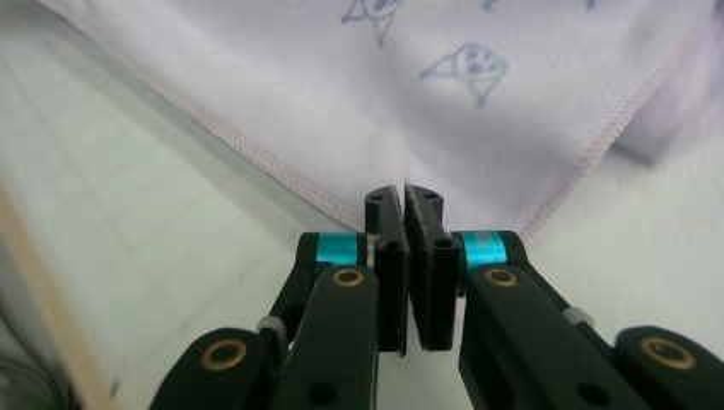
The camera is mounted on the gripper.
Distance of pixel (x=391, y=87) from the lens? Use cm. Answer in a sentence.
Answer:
The depth is 15.3 centimeters.
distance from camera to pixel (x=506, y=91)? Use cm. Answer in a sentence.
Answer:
Its depth is about 13.6 centimeters.
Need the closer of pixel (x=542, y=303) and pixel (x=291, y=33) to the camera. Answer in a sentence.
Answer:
That's pixel (x=542, y=303).
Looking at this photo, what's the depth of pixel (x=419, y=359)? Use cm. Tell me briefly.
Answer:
12.3 centimeters.
